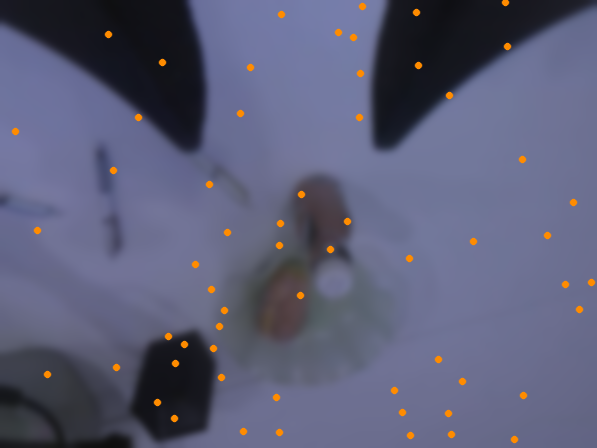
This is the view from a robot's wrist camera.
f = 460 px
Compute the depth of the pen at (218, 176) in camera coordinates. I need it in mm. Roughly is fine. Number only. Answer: 500
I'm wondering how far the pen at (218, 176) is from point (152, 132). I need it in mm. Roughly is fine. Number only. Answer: 80
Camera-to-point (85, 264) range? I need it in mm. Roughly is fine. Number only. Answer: 561
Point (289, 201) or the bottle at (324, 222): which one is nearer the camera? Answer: bottle at (324, 222)
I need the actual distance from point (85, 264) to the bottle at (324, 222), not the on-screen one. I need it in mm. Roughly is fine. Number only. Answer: 313
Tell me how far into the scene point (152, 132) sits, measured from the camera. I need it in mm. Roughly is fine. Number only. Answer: 477
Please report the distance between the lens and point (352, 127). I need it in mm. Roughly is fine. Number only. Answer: 488
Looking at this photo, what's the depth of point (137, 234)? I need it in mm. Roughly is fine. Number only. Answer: 543
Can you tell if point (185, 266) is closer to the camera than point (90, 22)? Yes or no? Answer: no
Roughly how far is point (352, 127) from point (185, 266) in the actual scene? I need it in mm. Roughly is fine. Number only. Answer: 264
